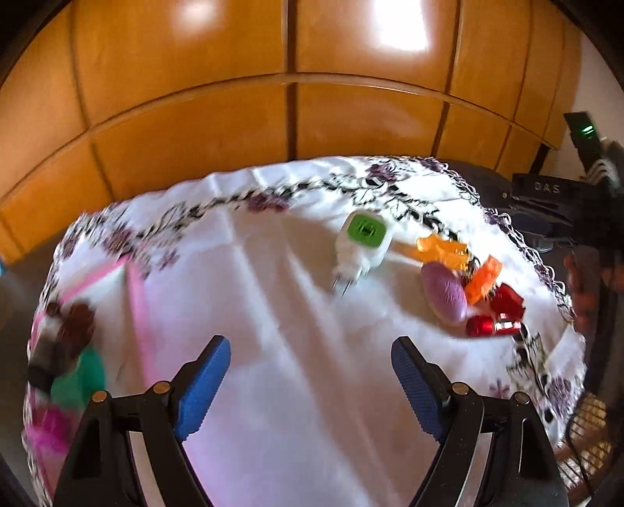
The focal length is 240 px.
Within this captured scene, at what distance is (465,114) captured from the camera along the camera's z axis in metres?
0.44

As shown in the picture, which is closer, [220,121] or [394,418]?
[394,418]

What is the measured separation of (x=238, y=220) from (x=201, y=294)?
4.41 inches

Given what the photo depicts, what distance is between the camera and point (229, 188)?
33.4cm

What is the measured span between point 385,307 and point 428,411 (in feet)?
0.51

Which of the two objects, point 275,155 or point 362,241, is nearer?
point 362,241

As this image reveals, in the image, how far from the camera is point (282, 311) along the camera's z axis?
209 mm

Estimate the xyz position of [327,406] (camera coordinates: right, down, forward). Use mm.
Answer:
(13, 99, 158)

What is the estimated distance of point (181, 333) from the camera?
0.613ft

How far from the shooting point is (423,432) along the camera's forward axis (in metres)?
0.14

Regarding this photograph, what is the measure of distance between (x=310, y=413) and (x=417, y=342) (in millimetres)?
113

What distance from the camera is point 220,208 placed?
0.30 metres

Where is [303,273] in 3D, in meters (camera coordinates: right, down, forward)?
(-0.007, 0.001, 0.238)

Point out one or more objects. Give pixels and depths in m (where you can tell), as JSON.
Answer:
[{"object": "pink box", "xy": [135, 296], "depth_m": 0.178}, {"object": "green light", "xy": [585, 131]}]

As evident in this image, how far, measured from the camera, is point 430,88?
0.38 meters

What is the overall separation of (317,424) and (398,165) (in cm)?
44.6

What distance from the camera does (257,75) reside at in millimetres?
295

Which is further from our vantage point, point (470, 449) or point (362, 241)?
point (362, 241)
